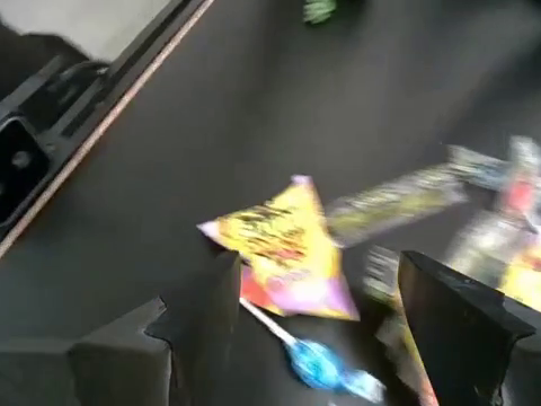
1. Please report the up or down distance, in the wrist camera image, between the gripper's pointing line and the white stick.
Down: 65 millimeters
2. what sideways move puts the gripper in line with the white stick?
Left: 19 millimeters
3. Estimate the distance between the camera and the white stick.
185 millimeters
